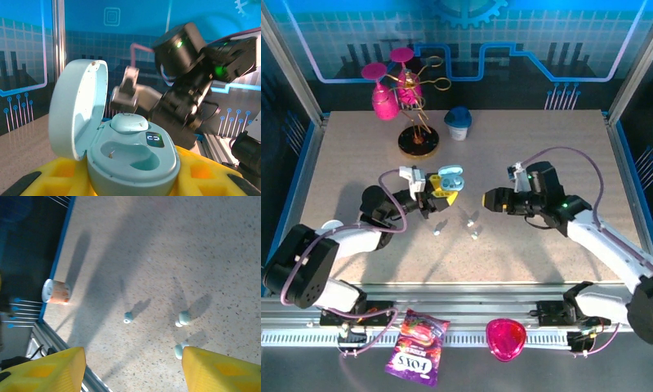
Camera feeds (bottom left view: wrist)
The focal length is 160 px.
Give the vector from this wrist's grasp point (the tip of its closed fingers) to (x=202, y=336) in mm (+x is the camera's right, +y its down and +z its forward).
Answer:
(101, 25, 137)

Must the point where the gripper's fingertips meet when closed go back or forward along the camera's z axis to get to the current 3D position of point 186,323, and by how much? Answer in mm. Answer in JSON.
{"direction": "forward", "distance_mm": 145}

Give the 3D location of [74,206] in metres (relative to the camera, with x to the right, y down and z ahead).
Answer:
(-0.226, -0.351, 0.625)

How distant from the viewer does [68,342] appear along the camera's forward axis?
0.479m

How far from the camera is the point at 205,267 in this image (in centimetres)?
24.3

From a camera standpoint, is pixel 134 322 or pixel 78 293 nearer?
pixel 134 322

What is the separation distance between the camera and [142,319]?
12.08 inches

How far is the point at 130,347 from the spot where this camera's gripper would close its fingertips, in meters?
0.233

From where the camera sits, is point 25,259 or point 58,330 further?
point 25,259

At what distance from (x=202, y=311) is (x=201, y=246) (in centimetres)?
10.4

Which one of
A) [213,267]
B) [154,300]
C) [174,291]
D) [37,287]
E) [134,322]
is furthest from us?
[37,287]

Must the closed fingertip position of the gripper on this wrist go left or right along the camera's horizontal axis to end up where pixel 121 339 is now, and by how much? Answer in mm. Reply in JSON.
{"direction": "left", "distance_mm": 22}

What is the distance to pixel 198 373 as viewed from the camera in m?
0.073

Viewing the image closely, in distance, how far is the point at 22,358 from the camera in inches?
16.47

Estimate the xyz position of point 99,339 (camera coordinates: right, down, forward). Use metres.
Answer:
(-0.077, 0.106, 0.384)

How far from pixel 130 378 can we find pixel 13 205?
0.685 m

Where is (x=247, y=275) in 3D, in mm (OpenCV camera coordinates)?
(151, -26, 205)

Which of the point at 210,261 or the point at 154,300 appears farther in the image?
the point at 154,300

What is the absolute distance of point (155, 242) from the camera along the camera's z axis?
0.318 meters

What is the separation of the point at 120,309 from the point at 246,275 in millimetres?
233

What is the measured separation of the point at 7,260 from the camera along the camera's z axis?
1.918 ft

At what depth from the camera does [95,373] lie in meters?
0.373

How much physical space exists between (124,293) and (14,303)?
1.738ft

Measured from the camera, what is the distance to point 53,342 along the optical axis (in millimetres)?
548

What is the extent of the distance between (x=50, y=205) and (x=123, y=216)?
0.423 m

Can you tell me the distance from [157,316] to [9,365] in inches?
14.81

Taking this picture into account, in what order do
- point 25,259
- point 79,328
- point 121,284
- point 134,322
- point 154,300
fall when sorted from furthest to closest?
point 25,259 > point 79,328 > point 121,284 > point 134,322 > point 154,300
